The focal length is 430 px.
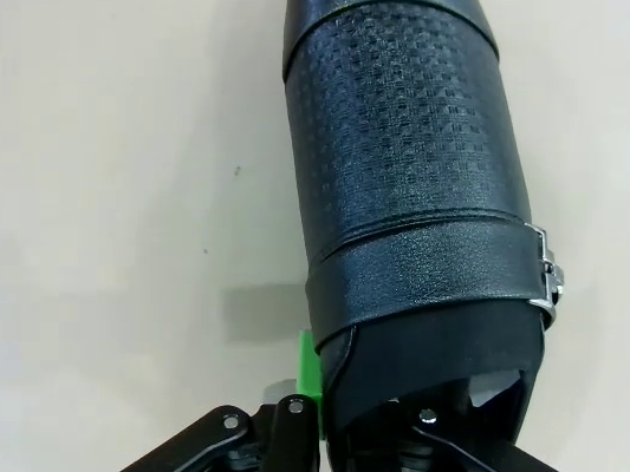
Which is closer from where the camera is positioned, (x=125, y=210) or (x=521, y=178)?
(x=521, y=178)

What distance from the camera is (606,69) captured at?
16.8 centimetres

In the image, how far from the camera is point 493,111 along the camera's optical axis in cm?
12.2

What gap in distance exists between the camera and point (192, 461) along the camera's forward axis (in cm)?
8.3

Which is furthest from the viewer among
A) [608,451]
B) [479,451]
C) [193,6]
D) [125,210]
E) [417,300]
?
[608,451]

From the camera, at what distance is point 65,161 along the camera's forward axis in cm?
17.5

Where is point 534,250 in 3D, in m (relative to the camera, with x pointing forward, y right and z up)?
(0.109, 0.062, -0.004)

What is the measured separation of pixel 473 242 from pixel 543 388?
16.8 cm

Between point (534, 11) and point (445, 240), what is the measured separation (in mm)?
138

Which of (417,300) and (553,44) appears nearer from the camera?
(417,300)

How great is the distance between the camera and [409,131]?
11.4cm

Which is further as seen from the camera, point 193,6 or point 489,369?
point 193,6

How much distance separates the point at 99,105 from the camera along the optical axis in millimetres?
169

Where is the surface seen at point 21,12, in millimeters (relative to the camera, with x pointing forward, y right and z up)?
(154, -144, 110)

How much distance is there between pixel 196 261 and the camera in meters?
0.19

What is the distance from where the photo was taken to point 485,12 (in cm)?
16.2

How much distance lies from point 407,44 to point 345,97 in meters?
0.03

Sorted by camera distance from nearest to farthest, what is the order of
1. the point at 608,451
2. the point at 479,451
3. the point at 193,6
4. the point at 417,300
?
the point at 479,451 → the point at 417,300 → the point at 193,6 → the point at 608,451

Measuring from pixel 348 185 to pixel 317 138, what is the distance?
0.02m

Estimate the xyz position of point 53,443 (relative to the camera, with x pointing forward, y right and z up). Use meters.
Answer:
(0.219, -0.170, -0.134)

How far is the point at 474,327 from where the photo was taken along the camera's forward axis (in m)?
0.10

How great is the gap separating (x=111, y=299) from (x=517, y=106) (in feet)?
0.69

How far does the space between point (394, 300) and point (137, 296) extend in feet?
0.45
